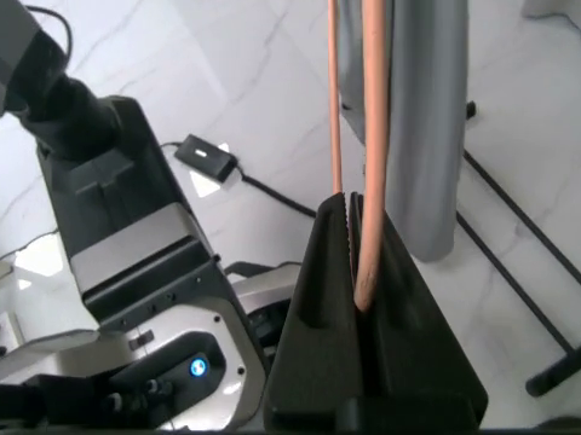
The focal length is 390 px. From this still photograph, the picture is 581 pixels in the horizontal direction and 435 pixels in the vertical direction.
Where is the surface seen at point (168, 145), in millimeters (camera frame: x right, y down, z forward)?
(-431, -257, 1418)

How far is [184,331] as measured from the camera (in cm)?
42.6

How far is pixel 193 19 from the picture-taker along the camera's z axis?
5.409 feet

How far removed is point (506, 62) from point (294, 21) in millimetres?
810

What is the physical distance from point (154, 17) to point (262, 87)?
0.664 metres

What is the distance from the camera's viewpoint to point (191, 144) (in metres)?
1.357

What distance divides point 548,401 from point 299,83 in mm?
1218

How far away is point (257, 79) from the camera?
1.461 m

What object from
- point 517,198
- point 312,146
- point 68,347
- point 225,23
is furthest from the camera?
point 225,23

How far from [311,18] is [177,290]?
140.0 centimetres

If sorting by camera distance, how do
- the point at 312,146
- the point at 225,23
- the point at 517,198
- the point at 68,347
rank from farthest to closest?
the point at 225,23
the point at 312,146
the point at 517,198
the point at 68,347

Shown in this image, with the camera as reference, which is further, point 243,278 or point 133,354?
point 243,278

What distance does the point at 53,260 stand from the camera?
1.310m

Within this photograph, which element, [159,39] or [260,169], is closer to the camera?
[260,169]

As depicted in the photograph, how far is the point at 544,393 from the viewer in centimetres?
86.4

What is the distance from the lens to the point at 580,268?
95.7 cm

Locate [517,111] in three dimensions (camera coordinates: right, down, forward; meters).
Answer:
(0.706, -0.330, 1.164)

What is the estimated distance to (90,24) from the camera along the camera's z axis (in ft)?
5.792

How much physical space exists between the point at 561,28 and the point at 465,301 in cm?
98.8

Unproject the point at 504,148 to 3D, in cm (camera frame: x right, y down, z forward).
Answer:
(64.4, -21.0, 113.3)

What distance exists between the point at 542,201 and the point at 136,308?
1071 mm

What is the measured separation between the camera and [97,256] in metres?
0.465
